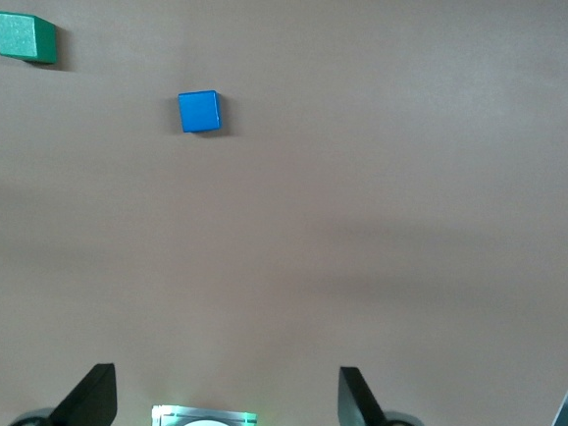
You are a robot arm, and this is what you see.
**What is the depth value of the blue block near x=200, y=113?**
Around 49.9 cm.

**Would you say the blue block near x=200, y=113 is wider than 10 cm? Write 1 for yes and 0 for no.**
0

